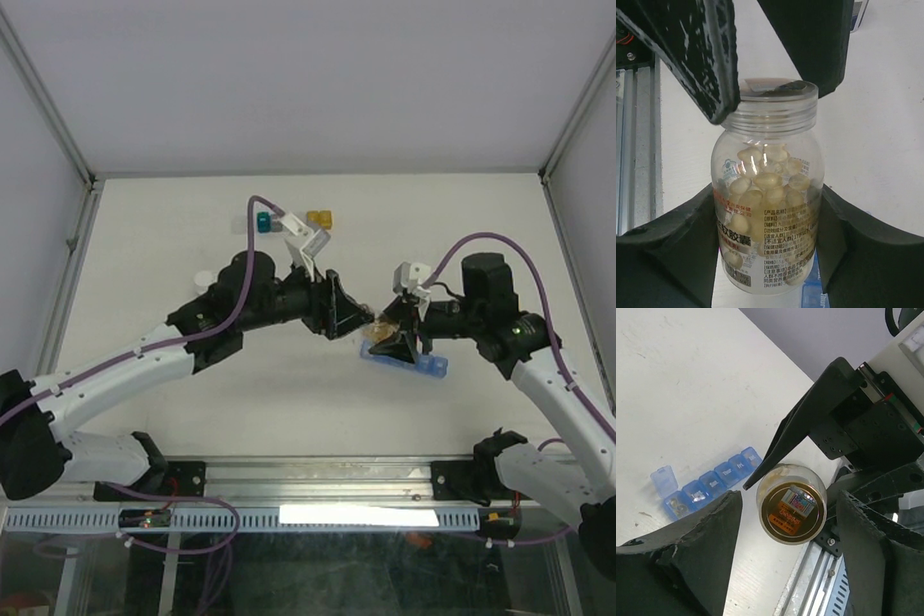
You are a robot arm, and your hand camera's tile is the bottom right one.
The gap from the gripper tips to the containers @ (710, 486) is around 24.7 cm.
